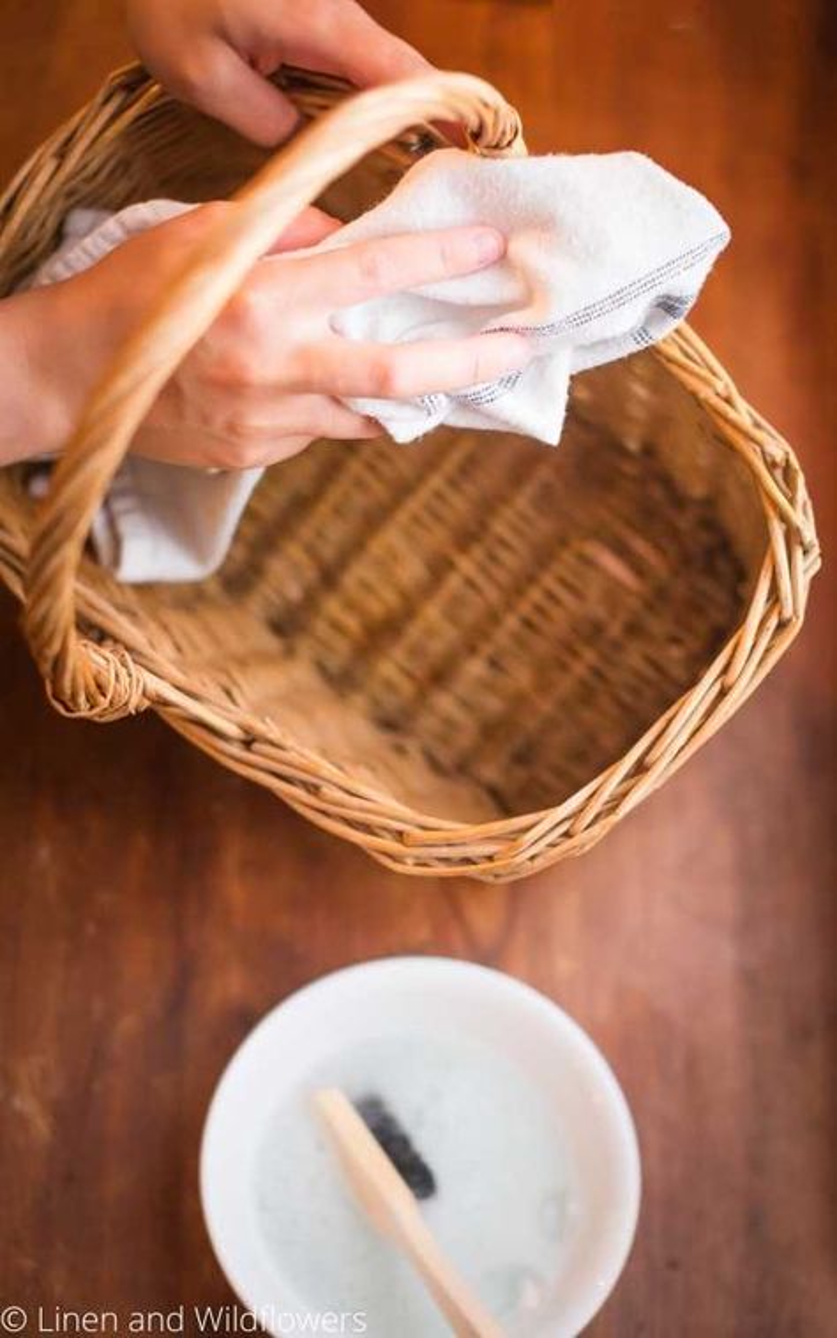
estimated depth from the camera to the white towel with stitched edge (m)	0.53
